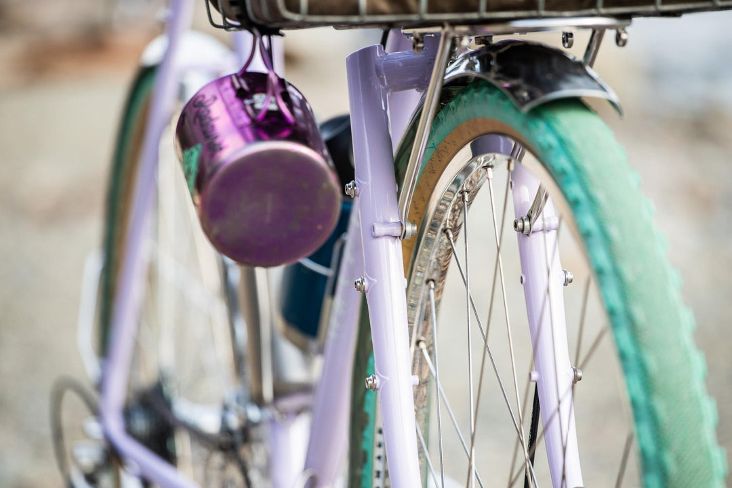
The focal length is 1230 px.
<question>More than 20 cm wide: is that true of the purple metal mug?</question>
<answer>No.</answer>
